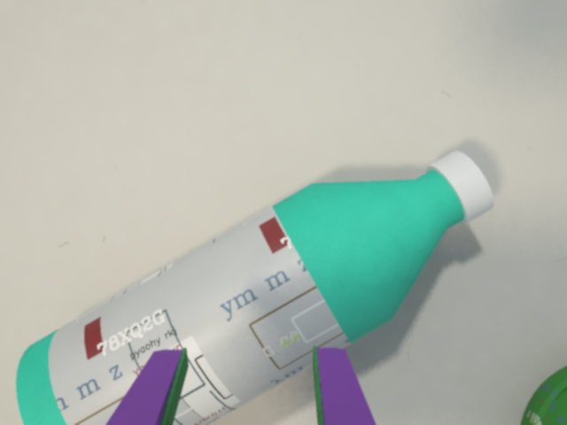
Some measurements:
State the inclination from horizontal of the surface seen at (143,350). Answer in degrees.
14
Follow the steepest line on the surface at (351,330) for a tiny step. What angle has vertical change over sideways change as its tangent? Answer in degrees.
51
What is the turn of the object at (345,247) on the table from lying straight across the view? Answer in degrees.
30
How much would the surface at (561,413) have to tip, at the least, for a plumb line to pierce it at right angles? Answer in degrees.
0
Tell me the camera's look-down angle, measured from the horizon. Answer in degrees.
86
